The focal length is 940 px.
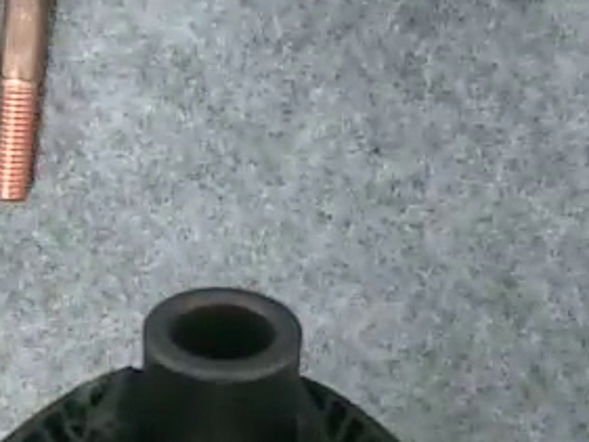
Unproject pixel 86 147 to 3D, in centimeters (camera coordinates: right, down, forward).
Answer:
(-5.1, -1.8, 23.3)

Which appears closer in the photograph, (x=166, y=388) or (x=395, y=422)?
(x=166, y=388)

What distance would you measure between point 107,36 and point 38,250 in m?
0.056

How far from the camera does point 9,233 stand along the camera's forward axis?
0.237 meters

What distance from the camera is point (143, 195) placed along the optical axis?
23.3 cm

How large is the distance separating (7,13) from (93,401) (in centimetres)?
13.1

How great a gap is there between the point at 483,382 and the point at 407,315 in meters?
0.024

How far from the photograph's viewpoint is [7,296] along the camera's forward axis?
0.238 m

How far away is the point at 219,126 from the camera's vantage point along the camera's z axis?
0.230m

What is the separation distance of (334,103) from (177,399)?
0.421 feet

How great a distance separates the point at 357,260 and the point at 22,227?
0.278 feet

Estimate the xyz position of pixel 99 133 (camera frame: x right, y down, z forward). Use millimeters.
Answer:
(-48, -22, 233)

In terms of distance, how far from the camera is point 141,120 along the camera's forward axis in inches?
9.12

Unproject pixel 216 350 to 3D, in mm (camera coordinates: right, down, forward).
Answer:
(-11, 18, 128)

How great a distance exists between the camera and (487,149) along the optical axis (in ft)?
0.741

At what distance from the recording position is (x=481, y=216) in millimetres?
227

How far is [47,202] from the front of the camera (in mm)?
235

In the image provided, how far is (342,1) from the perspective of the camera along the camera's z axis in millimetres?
226

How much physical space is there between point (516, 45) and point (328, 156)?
0.051 metres

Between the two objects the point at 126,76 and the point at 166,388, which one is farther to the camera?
the point at 126,76

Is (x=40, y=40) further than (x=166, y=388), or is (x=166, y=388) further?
(x=40, y=40)
